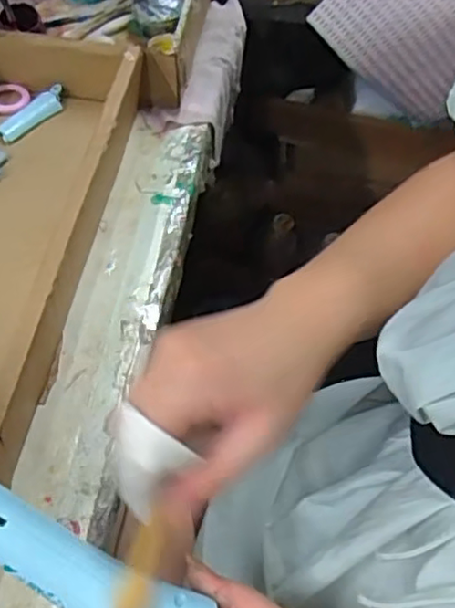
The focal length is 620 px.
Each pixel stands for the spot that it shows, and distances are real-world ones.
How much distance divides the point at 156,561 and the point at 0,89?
1.392ft

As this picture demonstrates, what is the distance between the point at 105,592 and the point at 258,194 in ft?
2.59

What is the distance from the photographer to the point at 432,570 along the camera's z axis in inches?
10.25

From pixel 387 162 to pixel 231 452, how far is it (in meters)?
0.76

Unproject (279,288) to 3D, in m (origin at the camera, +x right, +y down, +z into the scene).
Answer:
(0.024, -0.007, 0.339)

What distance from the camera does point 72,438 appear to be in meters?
0.36

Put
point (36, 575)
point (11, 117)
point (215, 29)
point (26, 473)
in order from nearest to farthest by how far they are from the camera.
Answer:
point (36, 575)
point (26, 473)
point (11, 117)
point (215, 29)

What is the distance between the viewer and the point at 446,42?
0.71 m

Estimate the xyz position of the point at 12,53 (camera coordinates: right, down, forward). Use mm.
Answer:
(-182, -208, 506)

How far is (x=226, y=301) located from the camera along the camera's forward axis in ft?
3.45

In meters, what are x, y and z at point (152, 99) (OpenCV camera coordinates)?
(-0.068, -0.172, 0.536)

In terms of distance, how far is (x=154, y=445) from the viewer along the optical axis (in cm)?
25.2

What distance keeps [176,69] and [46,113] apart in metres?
0.11

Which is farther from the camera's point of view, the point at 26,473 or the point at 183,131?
the point at 183,131

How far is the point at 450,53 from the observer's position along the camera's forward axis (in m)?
0.72

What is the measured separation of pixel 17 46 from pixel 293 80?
1.683 ft

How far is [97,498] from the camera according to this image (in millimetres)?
340

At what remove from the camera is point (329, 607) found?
13.09 inches

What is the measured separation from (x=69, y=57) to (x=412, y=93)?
0.42 m

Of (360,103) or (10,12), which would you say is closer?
(10,12)

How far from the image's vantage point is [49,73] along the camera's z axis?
0.52 m

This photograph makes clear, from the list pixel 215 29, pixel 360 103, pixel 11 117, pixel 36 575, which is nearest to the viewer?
pixel 36 575
